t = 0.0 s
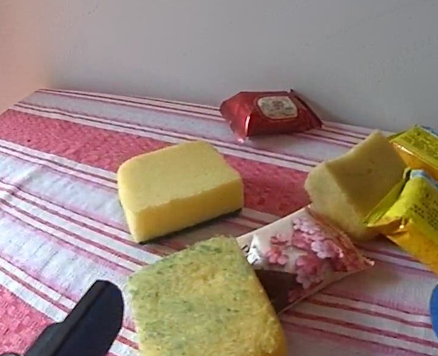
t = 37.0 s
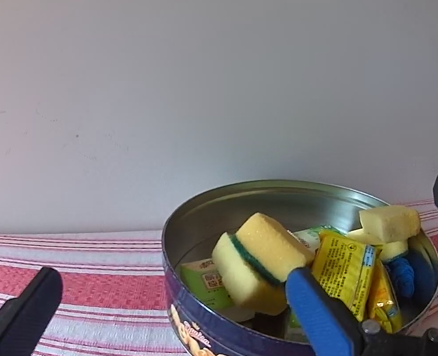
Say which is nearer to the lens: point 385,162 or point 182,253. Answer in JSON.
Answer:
{"result": "point 182,253"}
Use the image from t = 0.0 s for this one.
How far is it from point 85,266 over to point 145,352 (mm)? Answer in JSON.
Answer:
{"result_mm": 85}
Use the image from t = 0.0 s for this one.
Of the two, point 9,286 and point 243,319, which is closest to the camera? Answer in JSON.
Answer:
{"result": "point 243,319"}
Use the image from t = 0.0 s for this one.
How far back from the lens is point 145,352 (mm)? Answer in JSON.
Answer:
{"result_mm": 135}
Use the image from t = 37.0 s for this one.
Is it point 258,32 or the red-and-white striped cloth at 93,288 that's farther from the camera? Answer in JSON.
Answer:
{"result": "point 258,32"}
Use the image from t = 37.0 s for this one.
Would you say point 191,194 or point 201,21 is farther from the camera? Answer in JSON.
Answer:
{"result": "point 191,194"}
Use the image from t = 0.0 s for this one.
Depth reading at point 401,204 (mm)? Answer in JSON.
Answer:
{"result_mm": 174}
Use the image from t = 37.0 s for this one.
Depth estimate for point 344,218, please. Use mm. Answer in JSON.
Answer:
{"result_mm": 330}
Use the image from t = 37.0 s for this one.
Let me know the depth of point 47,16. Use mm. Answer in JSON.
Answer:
{"result_mm": 265}
